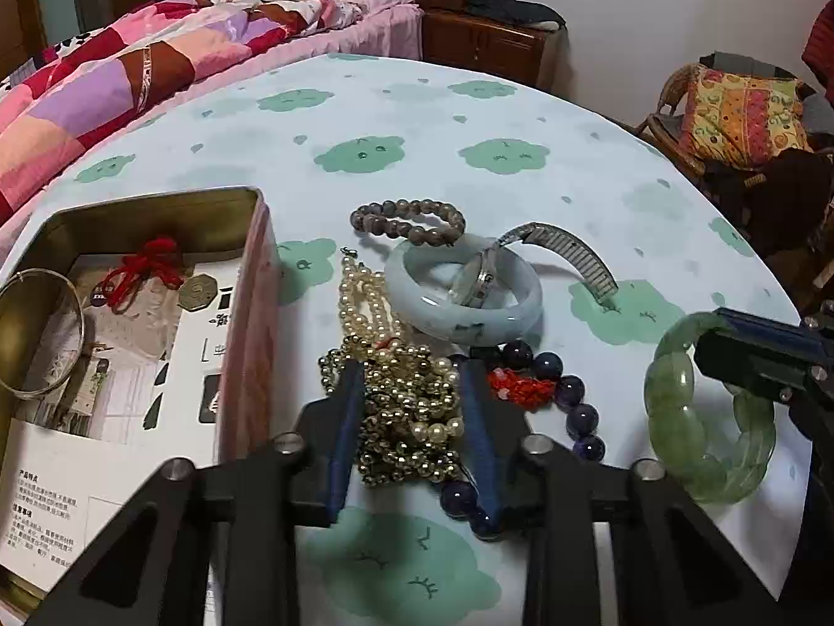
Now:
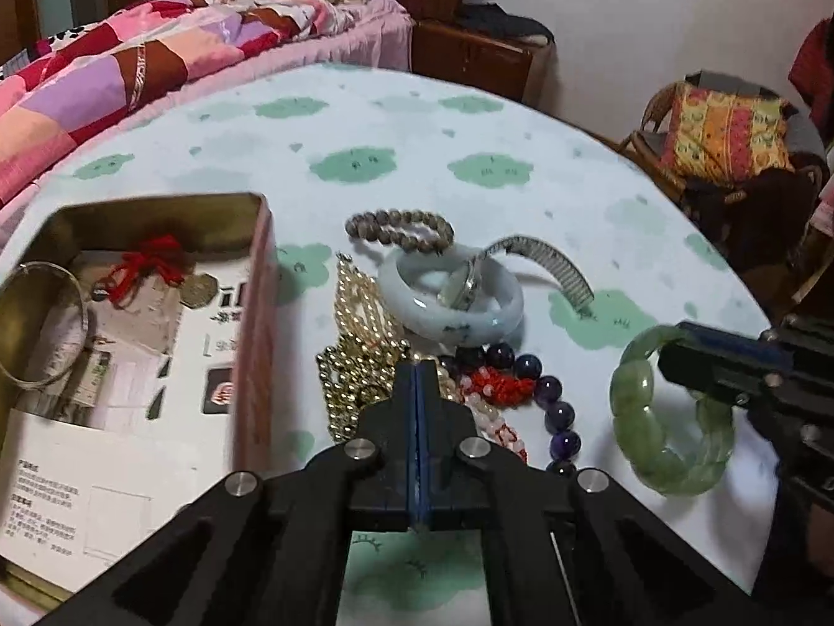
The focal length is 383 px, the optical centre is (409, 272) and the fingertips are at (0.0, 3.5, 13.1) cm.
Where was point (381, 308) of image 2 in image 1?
[388, 305]
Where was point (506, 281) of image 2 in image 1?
[523, 273]
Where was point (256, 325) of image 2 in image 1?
[250, 326]
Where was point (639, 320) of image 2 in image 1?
[665, 312]
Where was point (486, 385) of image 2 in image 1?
[501, 387]
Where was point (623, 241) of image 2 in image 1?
[645, 227]
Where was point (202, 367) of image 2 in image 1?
[199, 373]
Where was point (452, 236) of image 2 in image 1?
[463, 226]
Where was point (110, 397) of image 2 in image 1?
[107, 405]
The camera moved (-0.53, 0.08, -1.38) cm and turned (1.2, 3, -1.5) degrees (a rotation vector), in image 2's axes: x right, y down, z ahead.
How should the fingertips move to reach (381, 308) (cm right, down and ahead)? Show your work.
Same point in image 1: (388, 305)
Lens distortion: small
With the camera's turn undone = (388, 305) rotated by (-1.2, -3, 1.5) degrees = (367, 312)
Disparity in x = 367 - 381 = -14 px
Pixels from centre = 367 - 409 = -42 px
Depth = (focal length · move right - pixels from centre · move ahead) / disparity = (383 · (-0.53) - (-42) · (-1.38)) / (-14) = (-202.99 - 57.96) / (-14) = -260.95 / (-14) = 18.6 cm
Right of the camera = (x - centre x) · depth / focal length = (381 - 409) · 18.6 / 383 = -1.4 cm
Down from the camera = (y - centre y) · depth / focal length = (308 - 272) · 18.6 / 383 = 1.7 cm
Offset = (right, down, depth) - fingertips = (-1.4, 1.7, 18.6) - (0.0, 3.5, 13.1) = (-1.4, -1.8, 5.5) cm
Would the fingertips close on that exact spot? no
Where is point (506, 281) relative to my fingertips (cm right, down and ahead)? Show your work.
Same point in image 1: (523, 273)
Lens distortion: small
With the camera's turn undone = (523, 273) rotated by (-1.2, -3, 1.5) degrees = (501, 284)
Disparity in x = 501 - 506 = -5 px, too small to triangulate
Estimated depth ≈ 19.2 cm
Right of the camera = (x - centre x) · depth / focal length = (506 - 409) · 19.2 / 383 = 4.9 cm
Down from the camera = (y - centre y) · depth / focal length = (281 - 272) · 19.2 / 383 = 0.5 cm
Offset = (right, down, depth) - fingertips = (4.9, 0.5, 19.2) - (0.0, 3.5, 13.1) = (4.9, -3.0, 6.1) cm
Would the fingertips close on that exact spot? no
